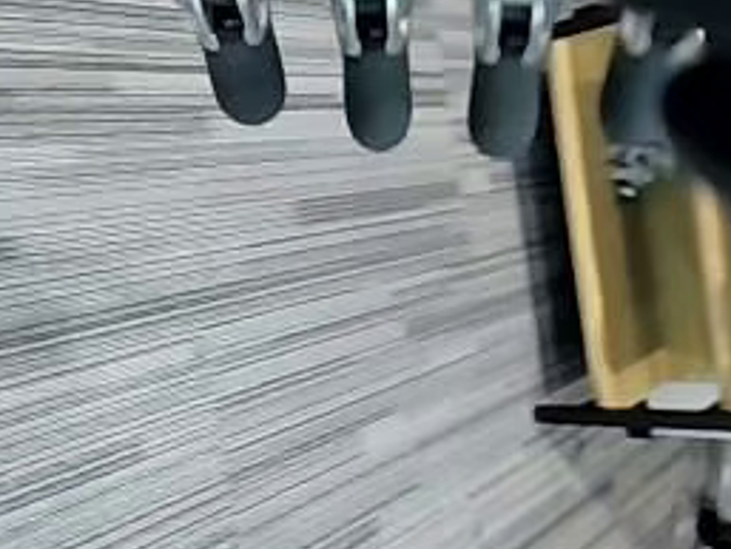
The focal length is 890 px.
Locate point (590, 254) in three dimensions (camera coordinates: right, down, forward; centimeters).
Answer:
(30.9, -2.7, 118.9)

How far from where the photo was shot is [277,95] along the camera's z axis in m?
0.163

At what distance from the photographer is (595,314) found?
1198 mm

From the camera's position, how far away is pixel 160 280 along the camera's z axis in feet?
2.712

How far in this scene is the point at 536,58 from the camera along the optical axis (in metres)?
0.137

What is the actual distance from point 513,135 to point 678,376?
1128mm

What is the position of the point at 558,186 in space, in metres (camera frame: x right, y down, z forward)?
(0.295, -0.134, 1.326)

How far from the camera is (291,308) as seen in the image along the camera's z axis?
3.057ft

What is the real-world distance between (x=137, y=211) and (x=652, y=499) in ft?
3.527

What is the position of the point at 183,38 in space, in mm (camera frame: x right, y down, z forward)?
(-160, -214, 851)

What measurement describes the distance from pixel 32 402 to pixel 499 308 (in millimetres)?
634

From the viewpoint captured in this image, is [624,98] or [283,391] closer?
[624,98]

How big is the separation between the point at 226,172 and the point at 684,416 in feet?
2.129

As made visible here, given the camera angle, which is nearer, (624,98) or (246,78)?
(624,98)

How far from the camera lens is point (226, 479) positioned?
34.22 inches

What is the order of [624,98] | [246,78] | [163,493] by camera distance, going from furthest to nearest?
1. [163,493]
2. [246,78]
3. [624,98]

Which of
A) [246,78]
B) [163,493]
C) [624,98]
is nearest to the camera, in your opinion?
[624,98]

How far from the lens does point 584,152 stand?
1.182 metres

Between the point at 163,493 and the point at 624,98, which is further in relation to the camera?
the point at 163,493

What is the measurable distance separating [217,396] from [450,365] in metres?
0.348

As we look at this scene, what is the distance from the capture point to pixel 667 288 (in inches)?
48.20

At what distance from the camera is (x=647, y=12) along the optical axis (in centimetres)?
7.3

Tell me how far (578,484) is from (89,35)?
92.5 centimetres
